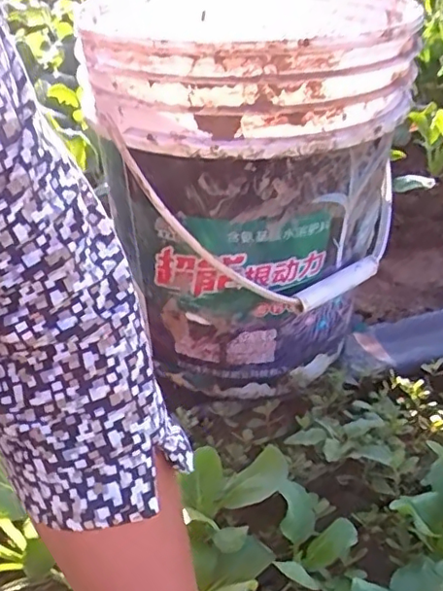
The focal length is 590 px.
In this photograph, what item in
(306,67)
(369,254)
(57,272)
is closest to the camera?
(57,272)

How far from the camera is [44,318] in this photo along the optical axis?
0.261 m

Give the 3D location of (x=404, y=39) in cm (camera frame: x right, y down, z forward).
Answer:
(14.3, -20.0, 47.8)

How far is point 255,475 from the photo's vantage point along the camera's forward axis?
1.532 ft

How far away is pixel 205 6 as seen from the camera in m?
0.653

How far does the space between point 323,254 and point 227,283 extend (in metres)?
0.093

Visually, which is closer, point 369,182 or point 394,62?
point 394,62

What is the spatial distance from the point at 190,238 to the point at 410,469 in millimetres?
300

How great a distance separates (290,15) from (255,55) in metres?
0.247

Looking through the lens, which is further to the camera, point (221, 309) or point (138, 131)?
point (221, 309)

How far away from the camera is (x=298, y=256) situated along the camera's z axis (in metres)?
0.544

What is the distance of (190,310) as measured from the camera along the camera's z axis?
0.579 m

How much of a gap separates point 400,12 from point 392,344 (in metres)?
0.359

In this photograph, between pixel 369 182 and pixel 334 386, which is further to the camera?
pixel 334 386

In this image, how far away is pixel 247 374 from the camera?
0.623 meters

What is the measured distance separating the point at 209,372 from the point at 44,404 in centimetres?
35.7

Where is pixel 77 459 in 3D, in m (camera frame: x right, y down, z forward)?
(-0.067, 0.076, 0.267)

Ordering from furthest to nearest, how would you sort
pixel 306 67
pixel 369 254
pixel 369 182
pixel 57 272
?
1. pixel 369 254
2. pixel 369 182
3. pixel 306 67
4. pixel 57 272

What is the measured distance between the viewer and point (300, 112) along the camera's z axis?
46.1 cm

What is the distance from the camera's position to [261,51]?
0.431 metres

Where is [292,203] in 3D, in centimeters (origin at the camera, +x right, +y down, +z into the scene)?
(6.1, -7.8, 51.1)

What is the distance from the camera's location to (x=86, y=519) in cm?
27.0

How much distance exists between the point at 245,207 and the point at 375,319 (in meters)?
0.333
